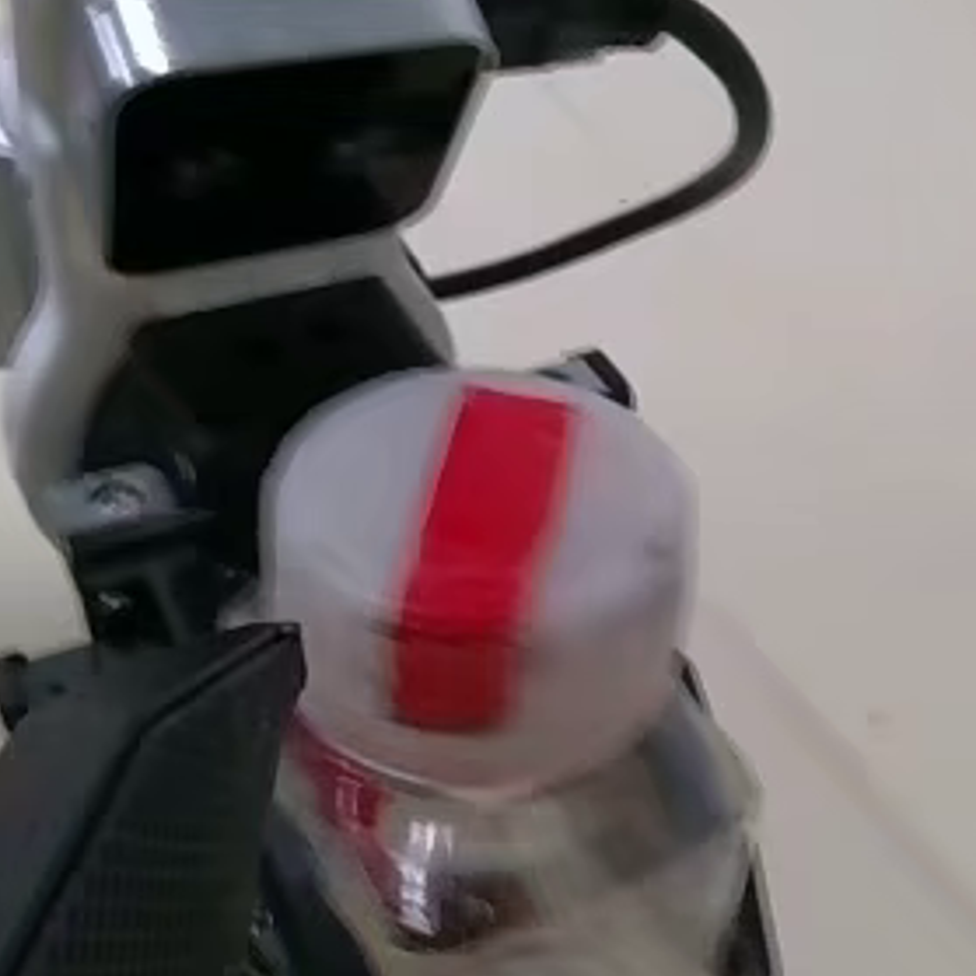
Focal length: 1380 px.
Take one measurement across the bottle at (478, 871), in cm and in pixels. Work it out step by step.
True span ≈ 4.6 cm
Opposite edges: (323, 878), (746, 861)
Span in the image = sqrt((746 - 323)^2 + (878 - 861)^2) = 423 px
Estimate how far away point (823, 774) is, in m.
0.303
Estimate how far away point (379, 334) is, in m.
0.186
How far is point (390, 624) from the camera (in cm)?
12.1
